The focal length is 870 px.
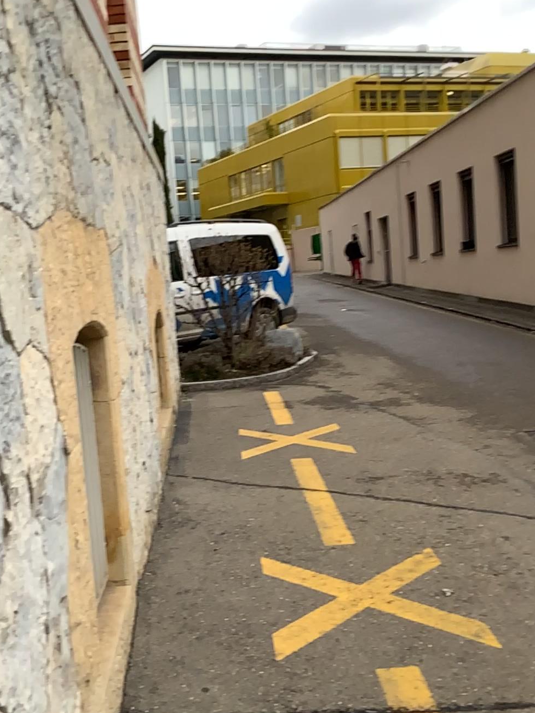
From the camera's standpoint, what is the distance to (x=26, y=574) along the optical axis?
1.82 metres

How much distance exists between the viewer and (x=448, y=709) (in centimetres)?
272

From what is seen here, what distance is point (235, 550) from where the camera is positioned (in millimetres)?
4198

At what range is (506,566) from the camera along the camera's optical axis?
3.82 m

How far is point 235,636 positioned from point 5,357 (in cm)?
195

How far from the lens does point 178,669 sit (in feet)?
9.88

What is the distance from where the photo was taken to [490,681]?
113 inches

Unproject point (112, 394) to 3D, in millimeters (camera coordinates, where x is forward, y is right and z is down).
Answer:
(3260, -583, 142)

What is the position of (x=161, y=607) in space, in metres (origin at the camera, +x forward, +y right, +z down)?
(3.52, -0.43, 1.01)

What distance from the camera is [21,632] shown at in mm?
1845

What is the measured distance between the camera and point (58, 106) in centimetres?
259

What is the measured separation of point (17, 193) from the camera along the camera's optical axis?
1823mm

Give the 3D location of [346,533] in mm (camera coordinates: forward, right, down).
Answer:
(4343, 386, 873)
